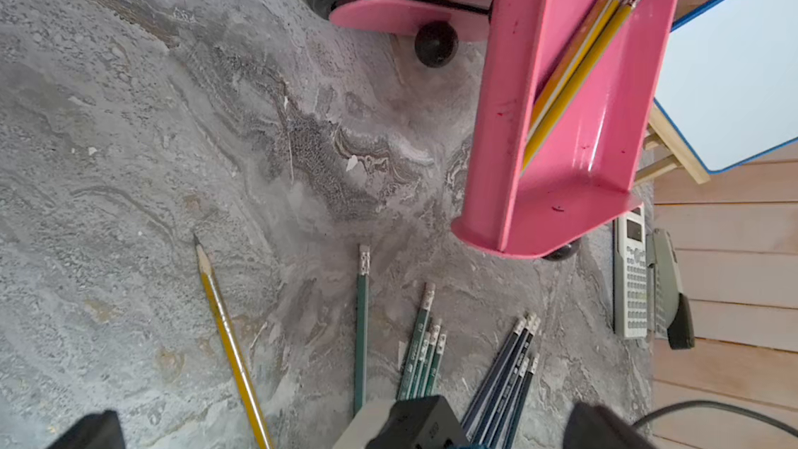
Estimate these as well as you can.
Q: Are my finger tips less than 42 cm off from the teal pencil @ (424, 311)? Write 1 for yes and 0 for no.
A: 1
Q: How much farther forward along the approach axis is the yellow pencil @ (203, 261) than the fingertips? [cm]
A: Around 13.1 cm
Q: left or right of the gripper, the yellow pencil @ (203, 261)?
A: Left
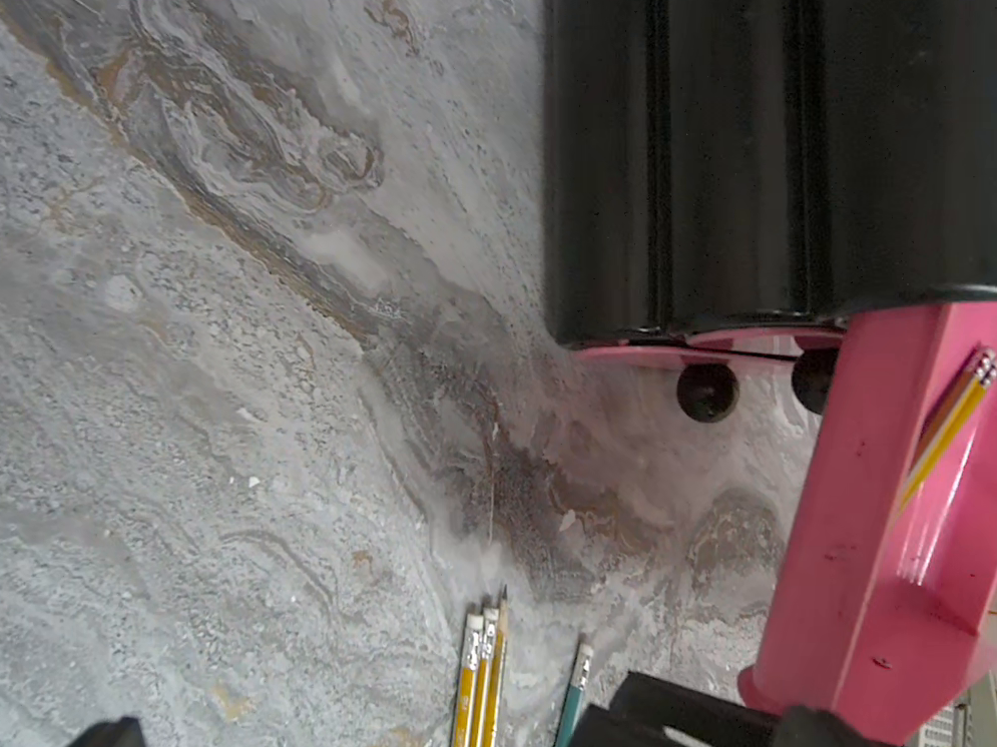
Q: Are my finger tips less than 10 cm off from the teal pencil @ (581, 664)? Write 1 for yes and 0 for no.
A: 0
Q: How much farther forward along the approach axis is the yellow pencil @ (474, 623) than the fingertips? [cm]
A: Around 13.9 cm
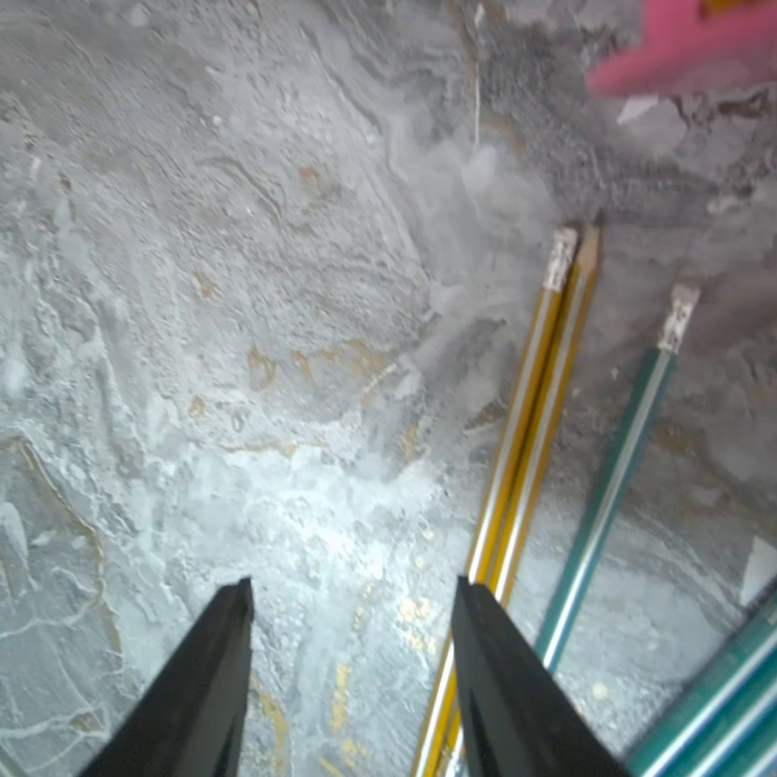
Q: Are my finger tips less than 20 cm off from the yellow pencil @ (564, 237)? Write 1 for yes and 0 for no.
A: 1
